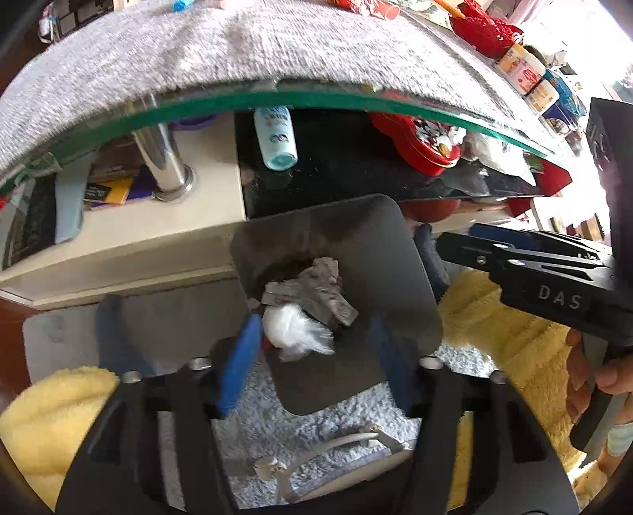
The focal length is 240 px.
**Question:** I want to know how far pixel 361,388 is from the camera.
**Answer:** 20.8 cm.

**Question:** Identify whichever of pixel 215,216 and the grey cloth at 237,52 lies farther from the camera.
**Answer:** Pixel 215,216.

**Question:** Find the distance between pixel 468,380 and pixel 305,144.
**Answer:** 31.2 cm.

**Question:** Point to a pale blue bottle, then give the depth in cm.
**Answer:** 274,138, 24.7 cm

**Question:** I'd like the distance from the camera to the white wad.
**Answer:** 18.8 cm.

